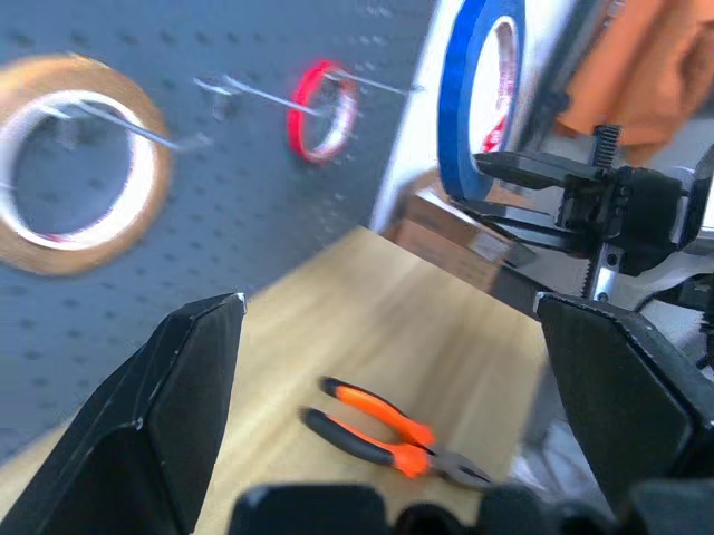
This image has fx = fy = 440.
Can you tell me whether the spot at pixel (182,221) or the spot at pixel (121,159) is closer to the camera?
Answer: The spot at pixel (121,159).
From the viewpoint of this shot, is the spot at pixel (348,311) under 84 cm away? Answer yes or no.
Answer: Yes.
In terms of distance from the camera, does the spot at pixel (216,109) exceed the spot at pixel (385,470)? Answer yes or no.
Answer: No.
Find the distance between the spot at pixel (483,344) and the camera. Round it.
Answer: Approximately 49 cm.
Say the depth of the spot at pixel (587,313). Round it.
Answer: Approximately 9 cm.
The spot at pixel (587,313) is how far from the spot at pixel (348,311)? Round it.
Answer: Approximately 40 cm.
